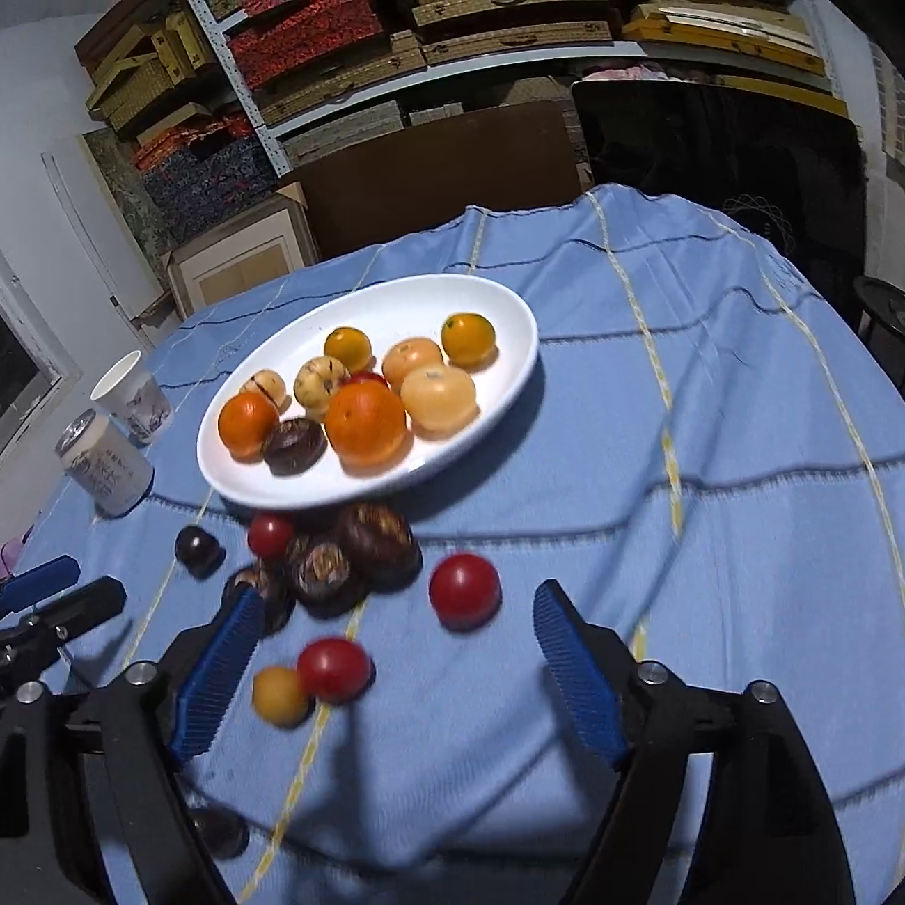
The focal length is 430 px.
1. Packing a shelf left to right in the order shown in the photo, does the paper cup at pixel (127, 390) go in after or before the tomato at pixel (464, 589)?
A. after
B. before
B. before
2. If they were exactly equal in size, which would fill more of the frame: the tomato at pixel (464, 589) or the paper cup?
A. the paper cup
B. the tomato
B. the tomato
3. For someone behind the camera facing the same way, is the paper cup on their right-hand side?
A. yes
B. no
B. no
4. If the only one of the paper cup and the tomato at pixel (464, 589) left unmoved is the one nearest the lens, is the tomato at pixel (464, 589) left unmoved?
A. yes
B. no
A. yes
